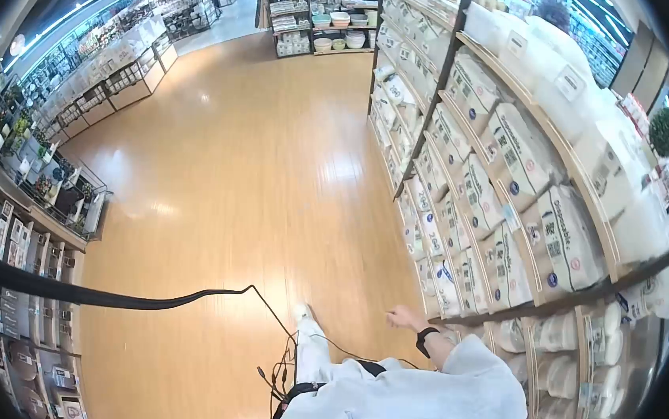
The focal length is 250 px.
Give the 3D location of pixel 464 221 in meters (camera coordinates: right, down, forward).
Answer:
(0.502, 0.049, 0.853)

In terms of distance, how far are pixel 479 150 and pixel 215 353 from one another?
5.882ft

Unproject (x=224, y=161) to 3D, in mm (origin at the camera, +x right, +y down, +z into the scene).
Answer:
(-975, -421, 1981)

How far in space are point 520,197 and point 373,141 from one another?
163.3cm

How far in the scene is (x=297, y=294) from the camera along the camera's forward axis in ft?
4.880

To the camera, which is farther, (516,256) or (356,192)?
(356,192)

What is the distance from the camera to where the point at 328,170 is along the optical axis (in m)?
1.955

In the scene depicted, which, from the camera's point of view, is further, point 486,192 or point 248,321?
point 248,321

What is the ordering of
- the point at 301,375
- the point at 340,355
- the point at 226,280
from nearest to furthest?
the point at 301,375, the point at 340,355, the point at 226,280

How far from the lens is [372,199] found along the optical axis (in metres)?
1.827

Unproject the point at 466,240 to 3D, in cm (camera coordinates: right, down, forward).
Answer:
(51.9, 12.4, 85.5)

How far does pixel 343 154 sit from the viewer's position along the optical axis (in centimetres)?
198.4

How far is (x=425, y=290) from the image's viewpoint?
1288mm

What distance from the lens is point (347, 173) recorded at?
191.5 centimetres

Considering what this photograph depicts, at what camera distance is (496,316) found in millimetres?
642

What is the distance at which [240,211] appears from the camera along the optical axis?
1.771 metres

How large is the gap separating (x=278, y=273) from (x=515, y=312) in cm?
135.2

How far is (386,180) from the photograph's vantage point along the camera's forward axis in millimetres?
1890

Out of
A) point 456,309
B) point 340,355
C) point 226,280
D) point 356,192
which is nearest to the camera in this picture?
point 456,309

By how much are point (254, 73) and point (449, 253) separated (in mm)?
2829

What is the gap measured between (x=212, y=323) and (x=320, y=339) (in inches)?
32.58

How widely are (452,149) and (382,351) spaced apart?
1.215 m
